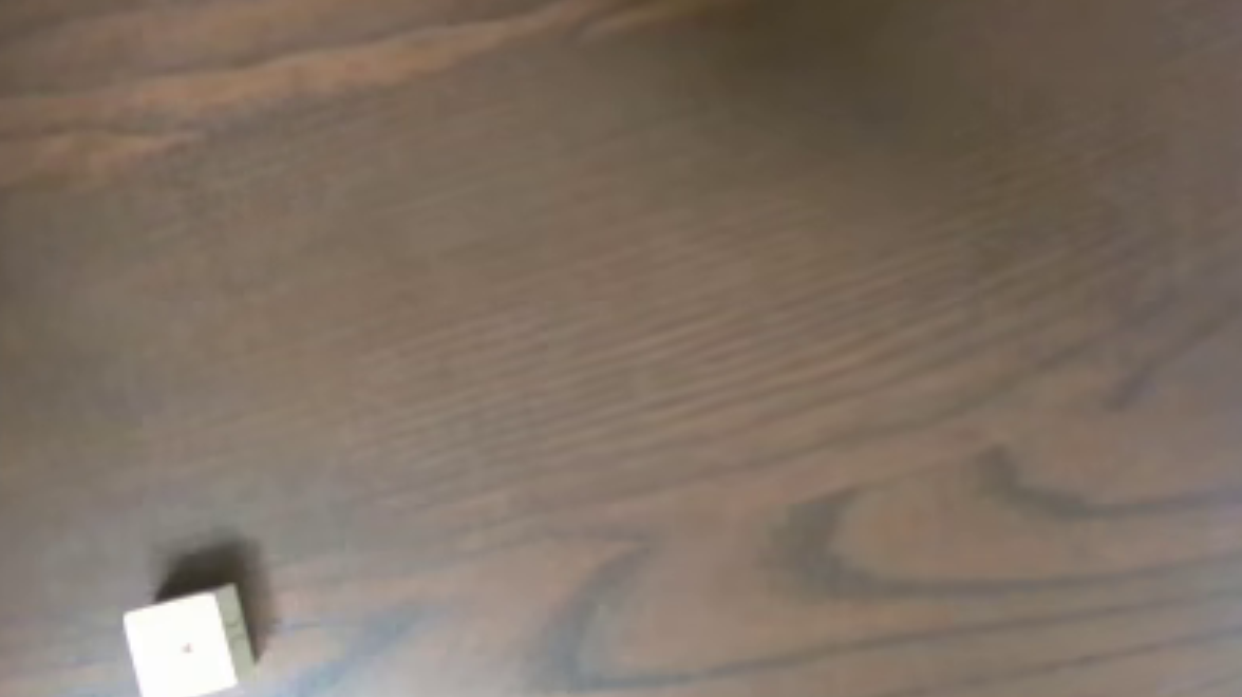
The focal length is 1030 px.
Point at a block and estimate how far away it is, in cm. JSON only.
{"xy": [185, 635], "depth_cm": 32.5}
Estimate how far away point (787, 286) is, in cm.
36.5
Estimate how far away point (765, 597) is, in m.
0.363
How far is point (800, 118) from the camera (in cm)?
36.6
